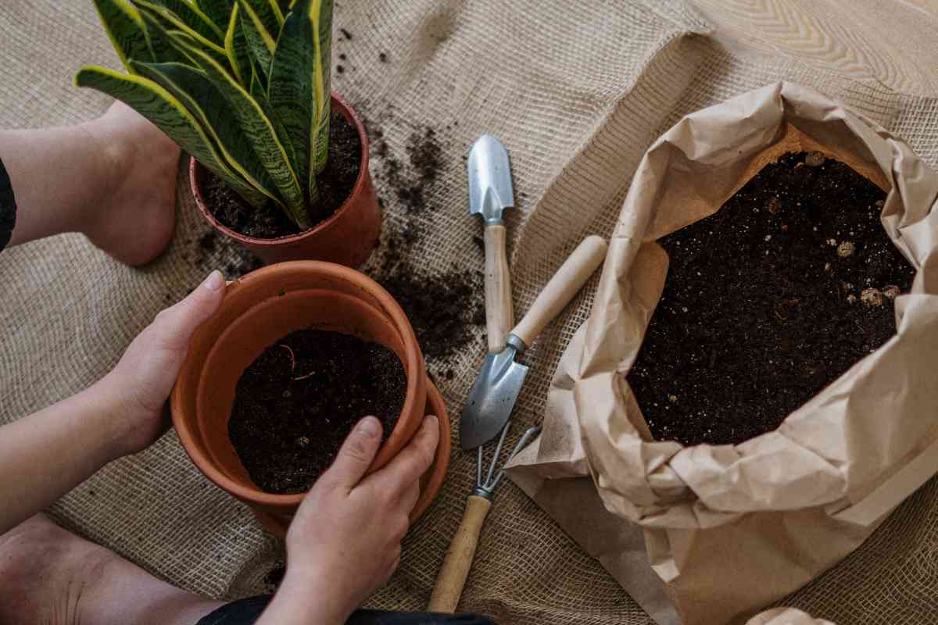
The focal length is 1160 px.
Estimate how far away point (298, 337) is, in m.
0.91
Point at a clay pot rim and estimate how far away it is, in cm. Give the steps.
Position in the image: (407, 407)
Opposite edges: (208, 478), (394, 300)
Apparent size = sqrt((394 - 208)^2 + (478 - 300)^2) = 257 px
Actual size: about 18.4 cm
Depth = focal length * actual size / apparent size = 1160 * 18.4 / 257 = 83.1 cm
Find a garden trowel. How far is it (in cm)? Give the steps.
Position in the image: (492, 209)
Opposite edges: (486, 134), (501, 349)
Apparent size = sqrt((501 - 486)^2 + (349 - 134)^2) = 216 px
Actual size: about 18.1 cm
Depth = focal length * actual size / apparent size = 1160 * 18.1 / 216 = 97.2 cm
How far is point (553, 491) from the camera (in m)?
0.92
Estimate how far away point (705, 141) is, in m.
0.81
